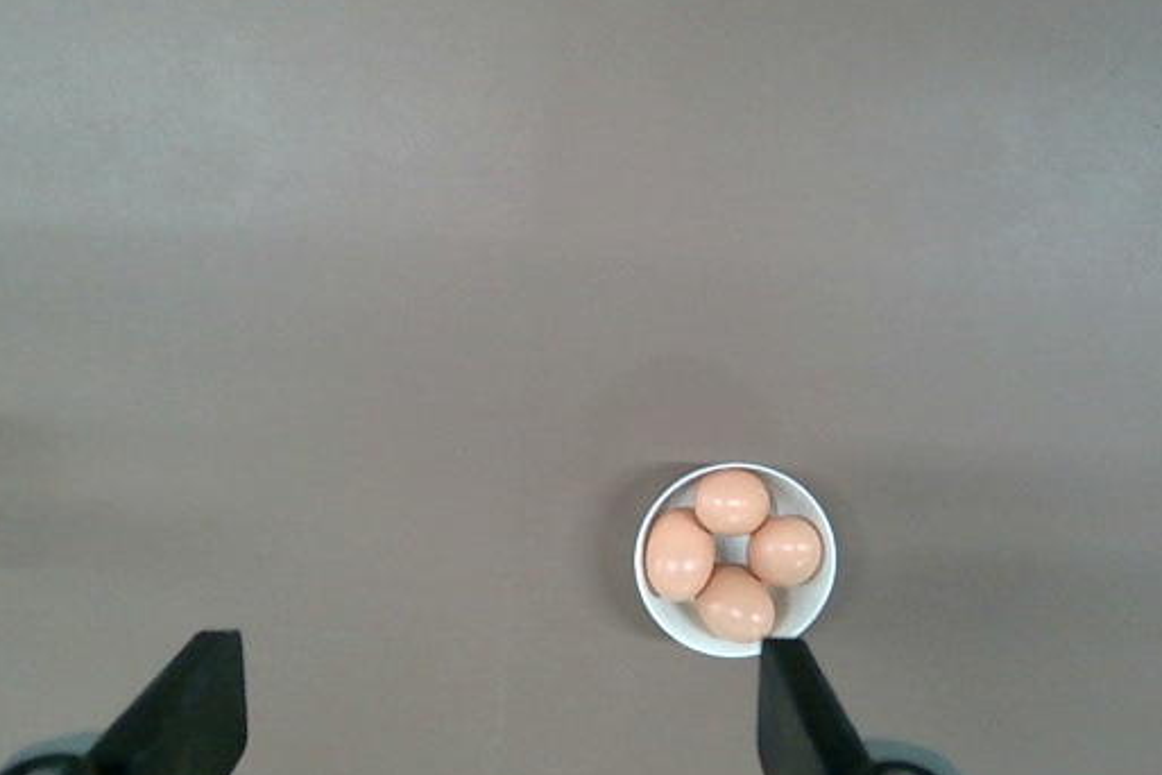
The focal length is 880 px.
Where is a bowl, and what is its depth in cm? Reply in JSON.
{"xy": [800, 603], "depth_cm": 53.0}
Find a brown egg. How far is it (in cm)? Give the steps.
Pixel: (680, 547)
Edges: (679, 511), (679, 599)
Apparent size = 599 - 511 = 88 px
Actual size: about 5.1 cm
Distance = focal length * actual size / apparent size = 880 * 5.1 / 88 = 51.0 cm
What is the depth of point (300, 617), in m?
0.579
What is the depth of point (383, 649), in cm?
58.0
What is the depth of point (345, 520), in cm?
57.2
